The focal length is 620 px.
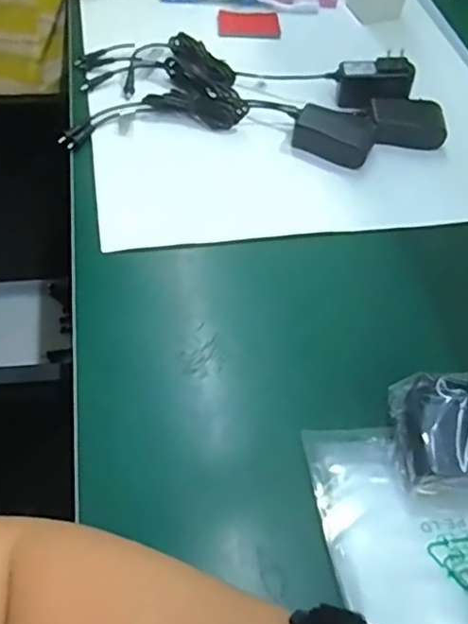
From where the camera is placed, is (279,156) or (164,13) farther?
(164,13)

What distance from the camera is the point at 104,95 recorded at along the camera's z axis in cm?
62.3

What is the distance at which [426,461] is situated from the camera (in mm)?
373

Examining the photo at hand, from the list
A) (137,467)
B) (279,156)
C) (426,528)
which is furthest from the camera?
(279,156)

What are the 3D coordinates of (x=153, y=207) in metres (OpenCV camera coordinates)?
(-0.077, -0.100, 0.587)

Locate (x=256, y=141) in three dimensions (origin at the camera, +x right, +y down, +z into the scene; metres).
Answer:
(0.021, -0.163, 0.590)

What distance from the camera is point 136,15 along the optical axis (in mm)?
733

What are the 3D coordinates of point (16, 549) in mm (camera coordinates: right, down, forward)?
(-101, 111, 286)

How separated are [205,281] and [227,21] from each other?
0.377 metres

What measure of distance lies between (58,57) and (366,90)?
400mm

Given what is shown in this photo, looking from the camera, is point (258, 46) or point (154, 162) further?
point (258, 46)

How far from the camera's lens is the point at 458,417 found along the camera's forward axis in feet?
1.251

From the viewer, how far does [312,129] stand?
0.571 meters

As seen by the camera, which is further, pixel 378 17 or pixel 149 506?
pixel 378 17

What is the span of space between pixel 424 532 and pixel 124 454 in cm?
22.0

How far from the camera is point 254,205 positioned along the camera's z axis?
23.08 inches

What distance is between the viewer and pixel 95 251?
19.20 inches

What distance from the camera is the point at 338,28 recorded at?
0.749 metres

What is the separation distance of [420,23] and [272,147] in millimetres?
312

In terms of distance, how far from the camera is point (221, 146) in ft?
1.934

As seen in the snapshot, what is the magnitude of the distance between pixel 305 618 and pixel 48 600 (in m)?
0.112

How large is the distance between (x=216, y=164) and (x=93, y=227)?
0.153 m

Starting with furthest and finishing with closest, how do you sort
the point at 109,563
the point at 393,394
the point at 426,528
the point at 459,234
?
the point at 459,234
the point at 393,394
the point at 426,528
the point at 109,563
